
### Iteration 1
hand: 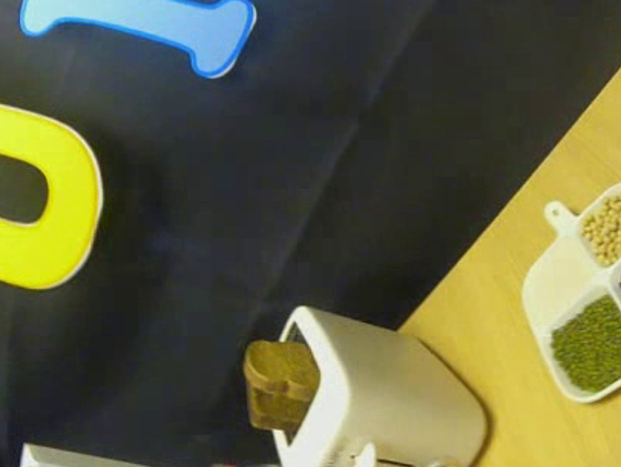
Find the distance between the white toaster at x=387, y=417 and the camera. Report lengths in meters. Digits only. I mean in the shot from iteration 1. 0.362

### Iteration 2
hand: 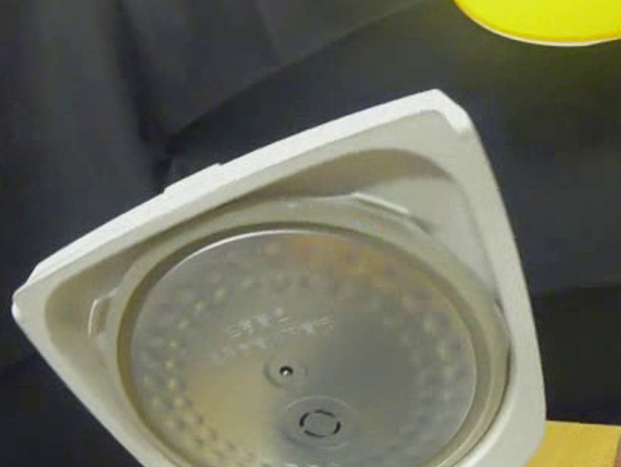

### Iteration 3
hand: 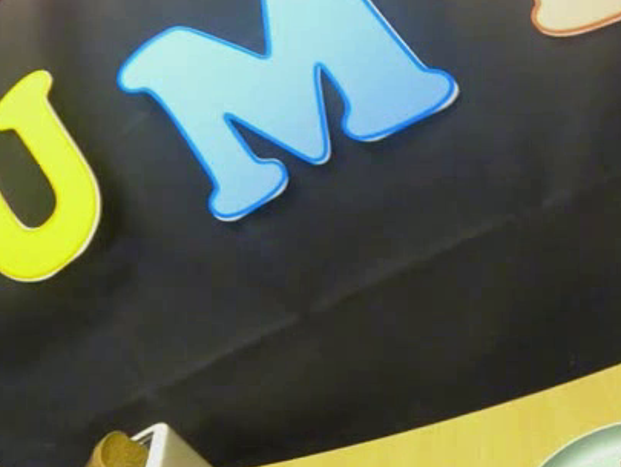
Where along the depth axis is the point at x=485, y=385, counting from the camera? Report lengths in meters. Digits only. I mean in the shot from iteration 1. 0.444
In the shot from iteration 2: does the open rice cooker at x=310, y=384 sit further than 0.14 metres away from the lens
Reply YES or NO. YES.
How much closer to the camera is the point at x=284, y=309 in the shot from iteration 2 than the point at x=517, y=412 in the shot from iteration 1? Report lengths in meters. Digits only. 0.179
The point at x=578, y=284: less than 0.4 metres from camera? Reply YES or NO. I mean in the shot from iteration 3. NO.
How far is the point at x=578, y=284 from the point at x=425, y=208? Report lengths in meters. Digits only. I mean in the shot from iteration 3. 0.229
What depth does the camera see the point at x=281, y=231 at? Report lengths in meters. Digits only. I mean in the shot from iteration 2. 0.195
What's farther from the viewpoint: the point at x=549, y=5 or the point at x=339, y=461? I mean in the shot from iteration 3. point at x=339, y=461
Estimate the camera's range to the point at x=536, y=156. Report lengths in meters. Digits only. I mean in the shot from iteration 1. 0.587
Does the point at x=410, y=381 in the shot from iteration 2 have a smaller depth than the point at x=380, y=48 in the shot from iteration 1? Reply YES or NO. YES.
